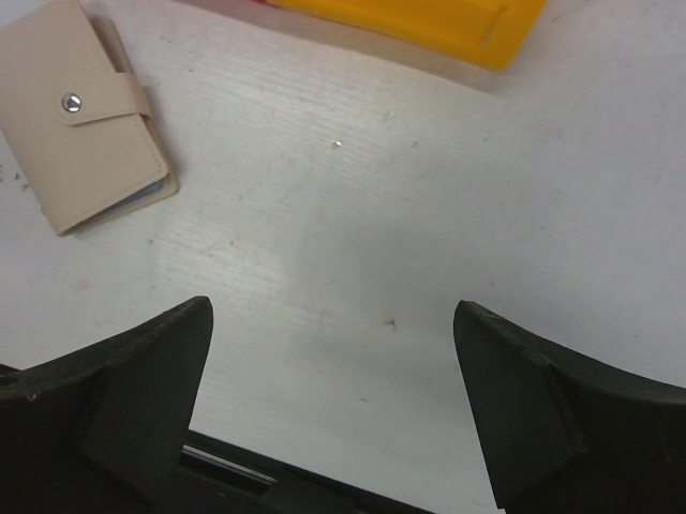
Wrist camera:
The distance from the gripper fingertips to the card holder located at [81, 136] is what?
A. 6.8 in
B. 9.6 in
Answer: A
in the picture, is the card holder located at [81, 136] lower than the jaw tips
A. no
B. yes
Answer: A
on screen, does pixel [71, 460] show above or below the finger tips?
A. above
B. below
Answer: B
